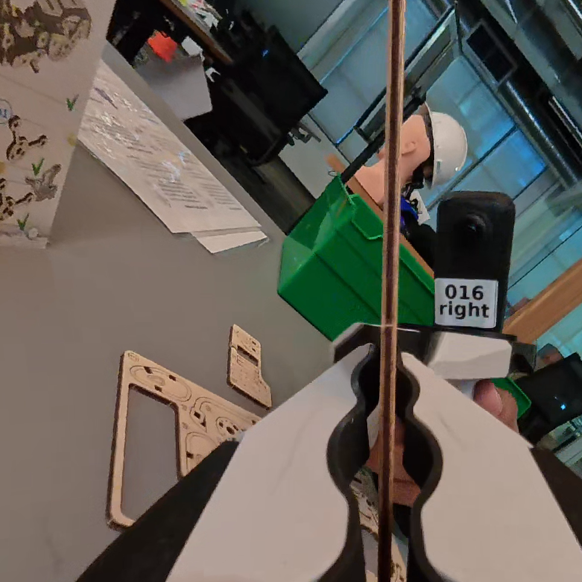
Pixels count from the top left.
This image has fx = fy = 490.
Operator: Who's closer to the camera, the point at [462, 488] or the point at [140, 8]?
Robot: the point at [462, 488]
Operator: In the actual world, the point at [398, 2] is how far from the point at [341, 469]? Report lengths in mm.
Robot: 97 millimetres
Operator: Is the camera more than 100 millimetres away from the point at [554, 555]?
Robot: no
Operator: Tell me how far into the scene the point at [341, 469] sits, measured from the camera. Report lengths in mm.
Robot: 91 millimetres
